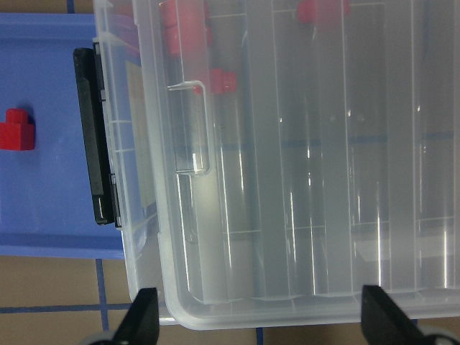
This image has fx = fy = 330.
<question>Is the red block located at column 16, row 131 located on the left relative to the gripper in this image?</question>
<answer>yes</answer>
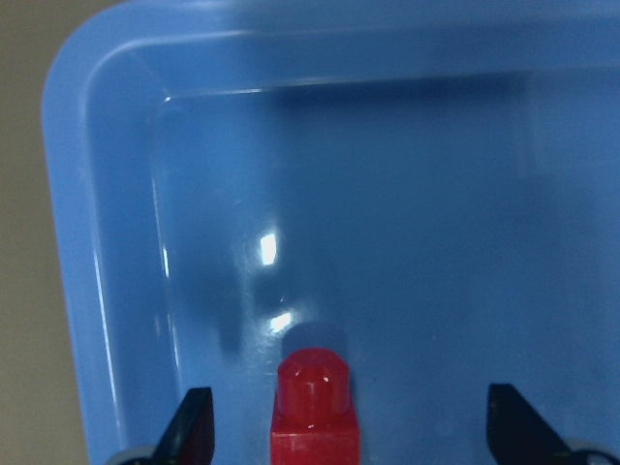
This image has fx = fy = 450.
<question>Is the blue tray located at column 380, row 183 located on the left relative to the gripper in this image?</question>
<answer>no</answer>
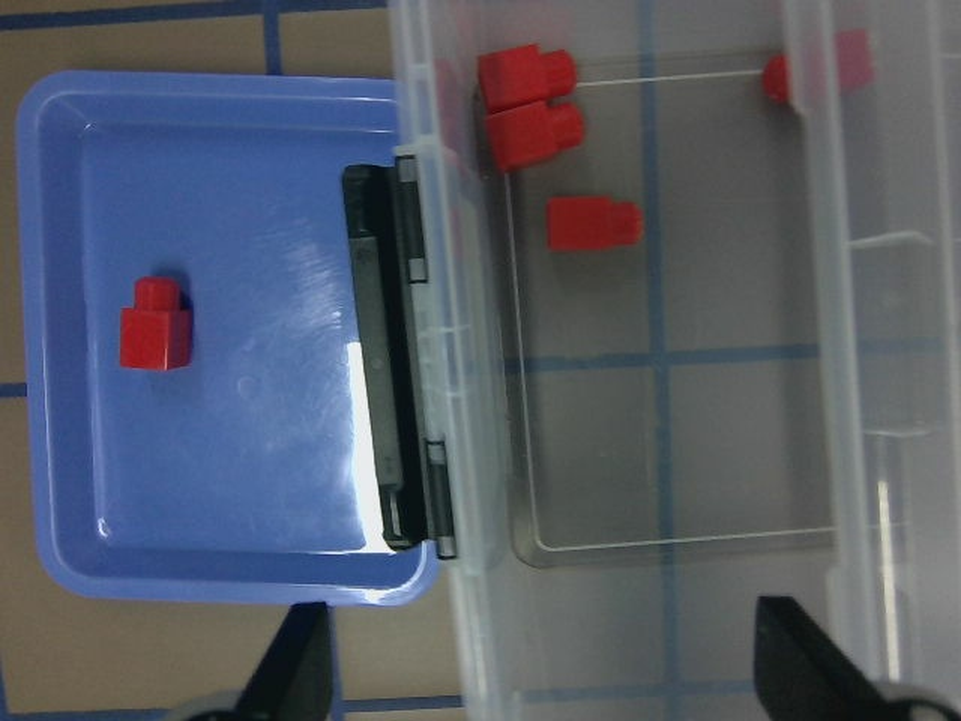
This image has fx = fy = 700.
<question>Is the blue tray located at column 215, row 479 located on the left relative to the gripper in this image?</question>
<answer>yes</answer>
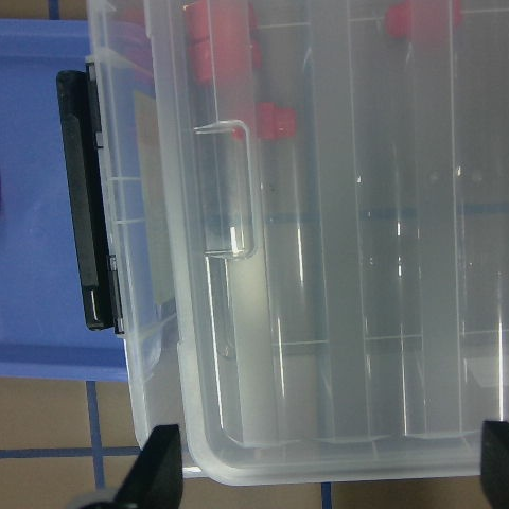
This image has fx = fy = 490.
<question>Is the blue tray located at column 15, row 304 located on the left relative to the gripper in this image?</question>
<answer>yes</answer>
